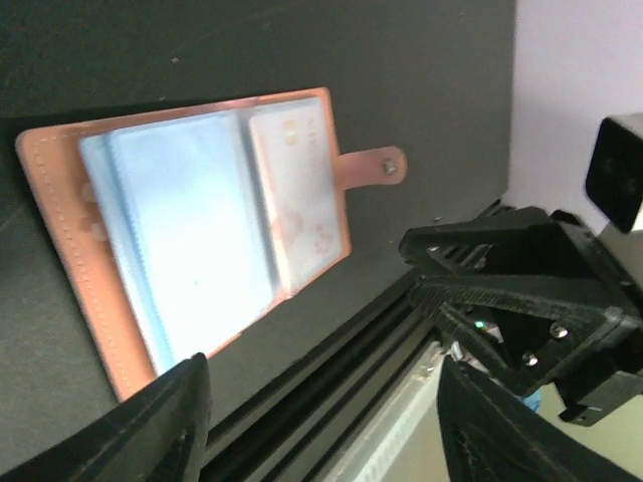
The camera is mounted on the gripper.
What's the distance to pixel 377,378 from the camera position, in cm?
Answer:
32 centimeters.
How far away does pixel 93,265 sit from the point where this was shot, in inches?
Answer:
5 inches.
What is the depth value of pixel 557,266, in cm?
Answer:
20 centimeters.
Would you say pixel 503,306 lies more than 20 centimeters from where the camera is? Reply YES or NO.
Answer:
NO.
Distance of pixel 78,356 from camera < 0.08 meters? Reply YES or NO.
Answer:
NO.
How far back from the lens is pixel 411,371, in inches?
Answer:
15 inches.
